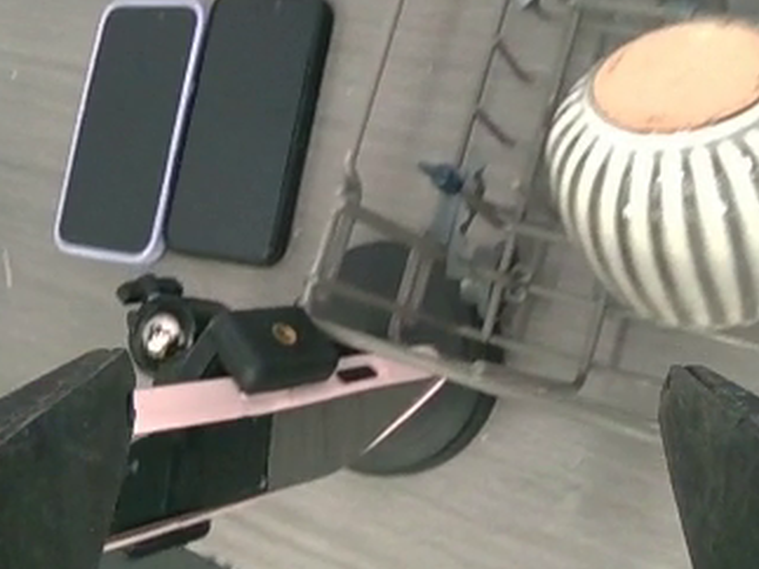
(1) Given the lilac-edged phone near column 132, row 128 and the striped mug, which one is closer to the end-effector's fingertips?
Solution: The striped mug.
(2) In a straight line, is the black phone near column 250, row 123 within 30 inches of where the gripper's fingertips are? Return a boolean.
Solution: True
